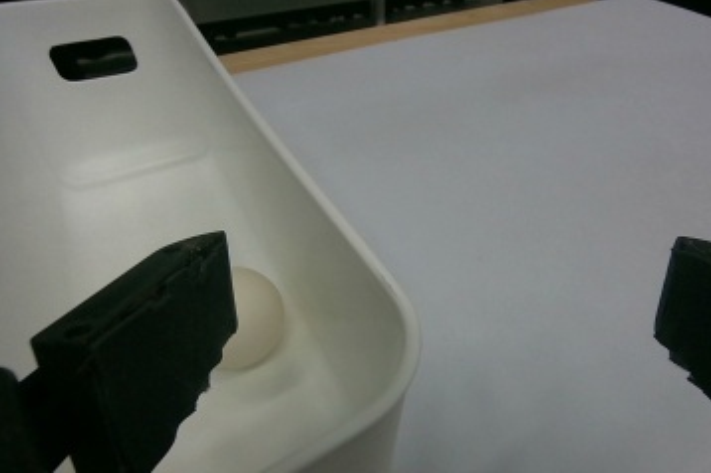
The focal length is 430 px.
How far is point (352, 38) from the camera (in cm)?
47.3
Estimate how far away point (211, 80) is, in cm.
19.3
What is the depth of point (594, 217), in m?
0.261
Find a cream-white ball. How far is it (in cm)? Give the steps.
Location: (261, 311)
Endpoints: (248, 366), (262, 275)
Size in the image = sqrt((262 - 248)**2 + (366 - 275)**2) = 92 px
Actual size ~ 3.8 cm
Depth = focal length * actual size / size in the image = 430 * 3.8 / 92 = 17.8 cm
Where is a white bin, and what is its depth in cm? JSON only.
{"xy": [138, 161], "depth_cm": 27.6}
